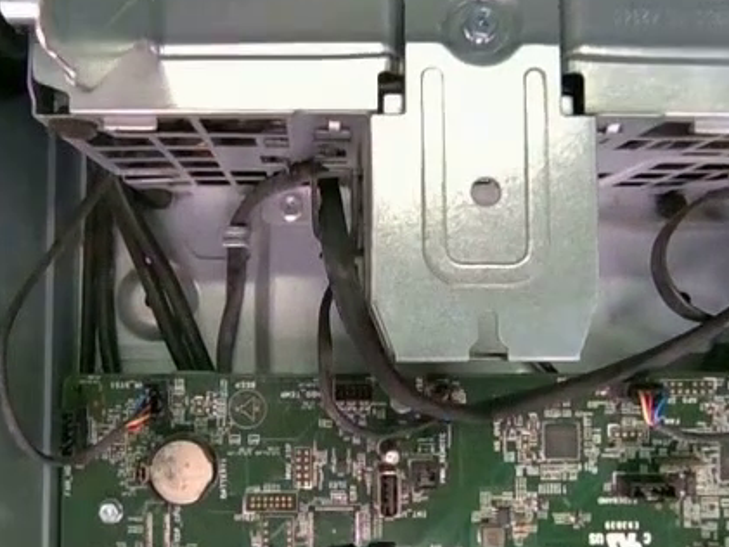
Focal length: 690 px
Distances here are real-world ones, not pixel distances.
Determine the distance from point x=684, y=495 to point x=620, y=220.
I'd say 3.7 in.

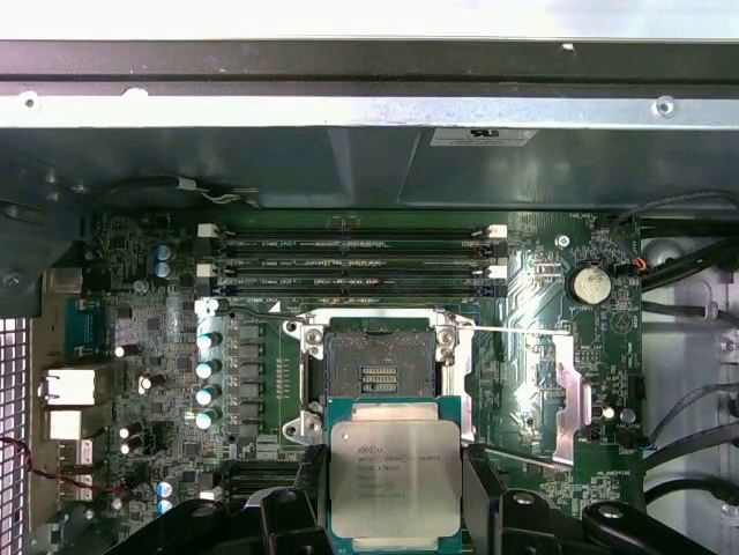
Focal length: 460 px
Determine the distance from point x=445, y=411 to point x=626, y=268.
I'd say 6.0 in.

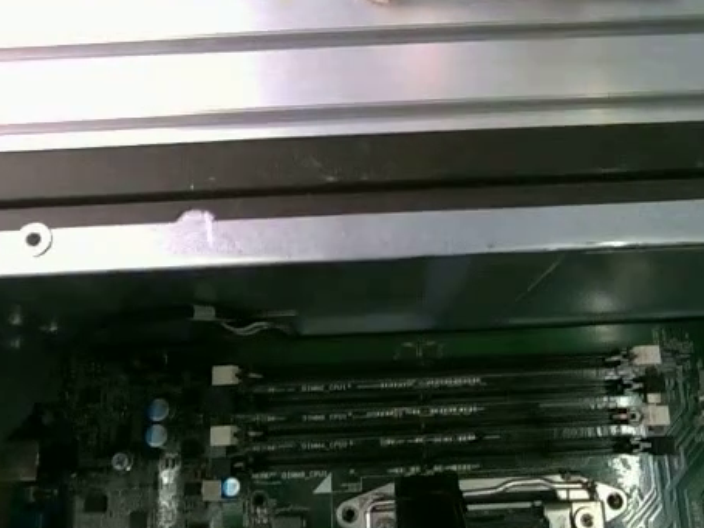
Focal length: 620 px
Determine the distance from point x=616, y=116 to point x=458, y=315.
I'd say 5.3 in.

